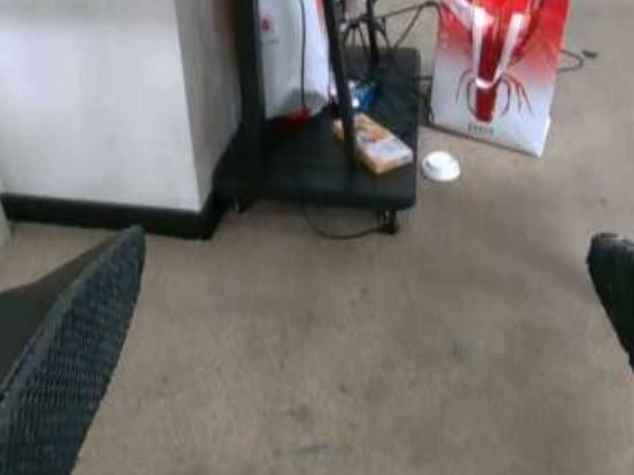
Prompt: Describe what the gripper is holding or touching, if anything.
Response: The gripper is open and isn't holding or touching anything.

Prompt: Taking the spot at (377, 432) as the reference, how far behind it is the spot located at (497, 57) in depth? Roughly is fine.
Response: Relative to the spot at (377, 432), the spot located at (497, 57) is further back by 19 inches.

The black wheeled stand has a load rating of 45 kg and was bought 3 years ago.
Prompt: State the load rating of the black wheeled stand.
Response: 45 kg

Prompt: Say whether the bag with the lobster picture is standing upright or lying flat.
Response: Standing upright

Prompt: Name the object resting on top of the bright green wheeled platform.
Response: The wheeled platform is black, not green; a small orange-and-white box is on it.

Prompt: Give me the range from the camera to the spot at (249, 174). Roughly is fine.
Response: Relative to the camera, the spot at (249, 174) sits at a depth of 44 inches.

